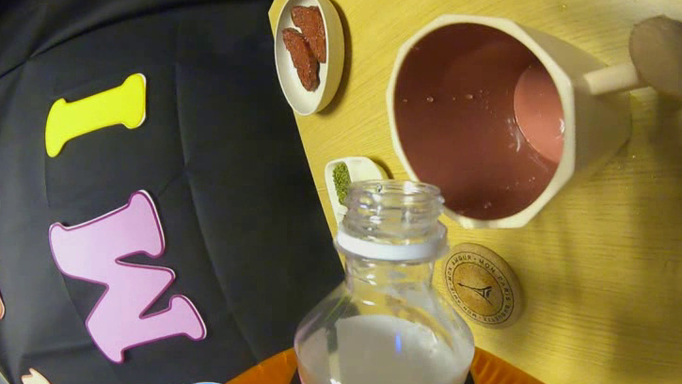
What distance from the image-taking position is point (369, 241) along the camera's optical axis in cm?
7.6

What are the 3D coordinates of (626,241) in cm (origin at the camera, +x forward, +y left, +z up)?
(11.7, -16.0, -2.8)

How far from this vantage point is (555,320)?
0.564ft

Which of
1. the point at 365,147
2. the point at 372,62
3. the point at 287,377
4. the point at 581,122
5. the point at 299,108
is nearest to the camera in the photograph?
the point at 581,122

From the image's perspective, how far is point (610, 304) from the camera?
12.9cm

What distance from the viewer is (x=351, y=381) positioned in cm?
7.0

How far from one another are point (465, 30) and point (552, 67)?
4.5 centimetres

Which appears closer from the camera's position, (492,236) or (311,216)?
(492,236)

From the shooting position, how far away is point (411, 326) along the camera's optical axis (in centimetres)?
7.6

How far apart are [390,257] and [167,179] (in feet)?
2.039

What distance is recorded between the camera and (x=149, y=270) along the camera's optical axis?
516 mm

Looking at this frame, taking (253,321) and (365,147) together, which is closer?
(365,147)

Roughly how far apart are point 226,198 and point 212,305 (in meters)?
0.248

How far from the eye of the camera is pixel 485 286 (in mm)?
228

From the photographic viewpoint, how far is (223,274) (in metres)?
0.562

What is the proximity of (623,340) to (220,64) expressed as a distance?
2.846 ft

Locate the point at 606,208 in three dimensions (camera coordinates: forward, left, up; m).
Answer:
(0.127, -0.149, -0.006)

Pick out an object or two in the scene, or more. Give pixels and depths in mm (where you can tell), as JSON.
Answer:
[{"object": "round cork coaster", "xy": [482, 285], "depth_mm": 232}, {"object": "cream faceted cup", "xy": [503, 118], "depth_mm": 152}, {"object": "clear uncapped bottle", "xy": [385, 340]}, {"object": "round brown disc", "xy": [672, 56]}, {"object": "wooden table", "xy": [668, 264]}, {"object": "little white dish", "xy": [357, 172], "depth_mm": 356}]
